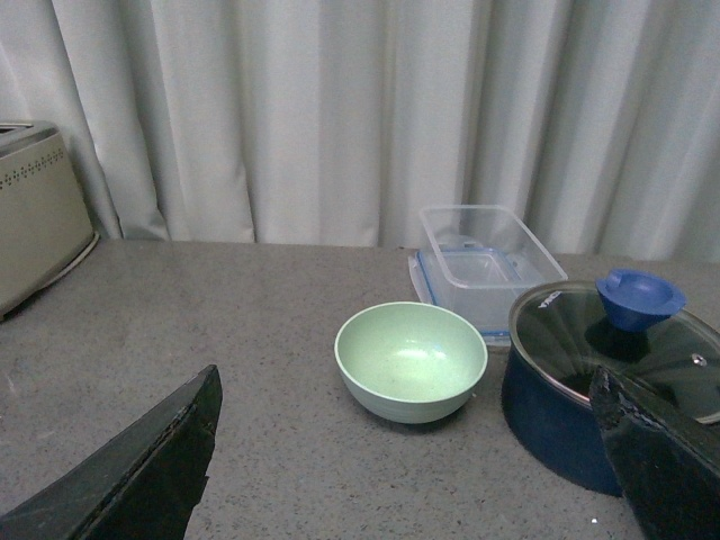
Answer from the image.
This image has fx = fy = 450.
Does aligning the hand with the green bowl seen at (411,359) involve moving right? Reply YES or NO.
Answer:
YES
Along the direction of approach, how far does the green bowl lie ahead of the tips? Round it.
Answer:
0.27 metres more.
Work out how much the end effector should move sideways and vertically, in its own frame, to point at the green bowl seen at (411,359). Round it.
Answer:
The gripper should go 0.04 metres to the right and 0.23 metres down.
